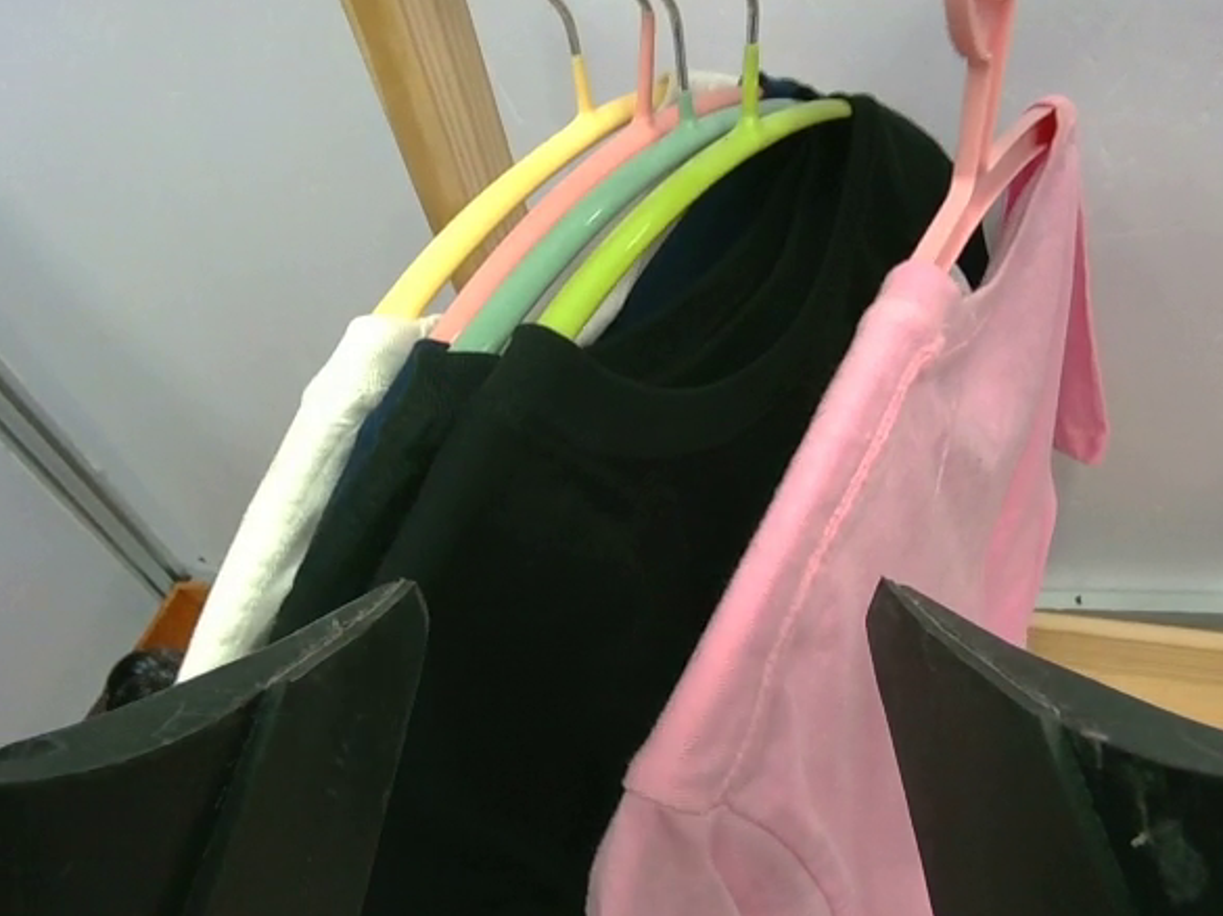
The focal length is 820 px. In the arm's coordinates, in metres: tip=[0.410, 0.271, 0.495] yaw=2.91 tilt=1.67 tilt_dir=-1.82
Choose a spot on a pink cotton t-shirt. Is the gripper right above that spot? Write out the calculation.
Pink cotton t-shirt: pixel (757, 871)
Going straight down, the gripper lands at: (663, 681)
Offset right in the picture: about 0.015 m
Offset up in the picture: about -0.018 m
Picture right, in the arm's axes = (cos(yaw), sin(yaw)) = (cos(2.91), sin(2.91)) = (-0.973, 0.230)
Picture up, in the arm's axes = (-sin(yaw), cos(yaw)) = (-0.230, -0.973)
Move = offset right * picture right + offset up * picture up = 0.015 * (-0.973, 0.230) + (-0.018) * (-0.230, -0.973) = (-0.010, 0.021) m
Target = tip + move = (0.410, 0.271) + (-0.010, 0.021) = (0.400, 0.292) m
Length of the move = sqrt((-0.010)^2 + 0.021^2) = 0.023 m
Lined up (within 0.02 m)? 0.023 >= 0.02, so no
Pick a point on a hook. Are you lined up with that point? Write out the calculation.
Hook: pixel (571, 34)
Going straight down, the gripper lands at: (663, 681)
Offset right in the picture: about -0.036 m
Offset up in the picture: about 0.339 m
Picture right, in the arm's axes = (cos(yaw), sin(yaw)) = (cos(2.91), sin(2.91)) = (-0.973, 0.230)
Picture up, in the arm's axes = (-sin(yaw), cos(yaw)) = (-0.230, -0.973)
Move = offset right * picture right + offset up * picture up = -0.036 * (-0.973, 0.230) + 0.339 * (-0.230, -0.973) = (-0.043, -0.338) m
Target = tip + move = (0.410, 0.271) + (-0.043, -0.338) = (0.367, -0.067) m
Length of the move = sqrt((-0.043)^2 + (-0.338)^2) = 0.341 m
Lined up (within 0.02 m)? 0.341 >= 0.02, so no
